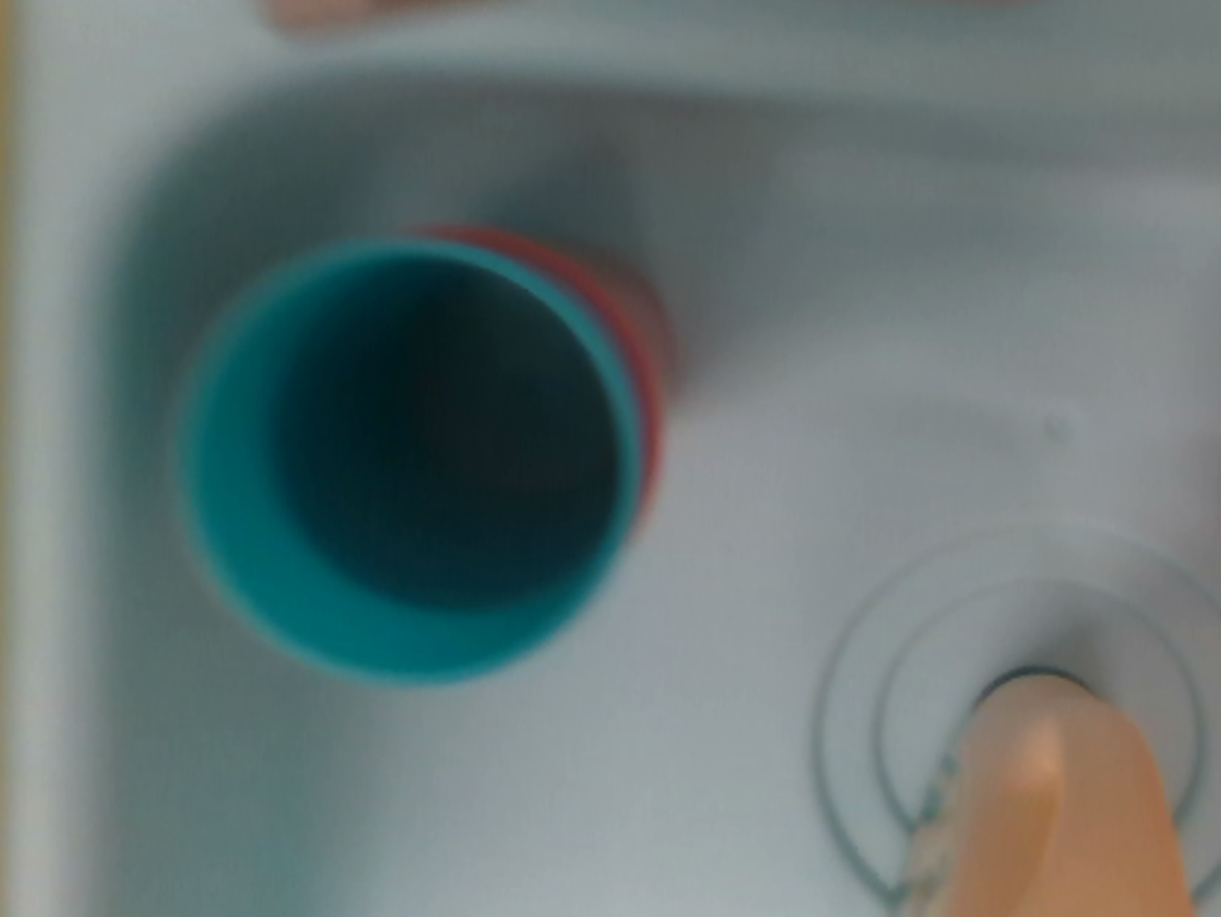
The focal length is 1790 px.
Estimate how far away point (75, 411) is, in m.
0.17
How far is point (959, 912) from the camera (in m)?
0.19
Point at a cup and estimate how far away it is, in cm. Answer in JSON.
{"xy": [420, 426], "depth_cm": 21.7}
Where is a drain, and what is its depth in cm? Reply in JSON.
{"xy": [1069, 600], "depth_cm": 23.5}
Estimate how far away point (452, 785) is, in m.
0.24
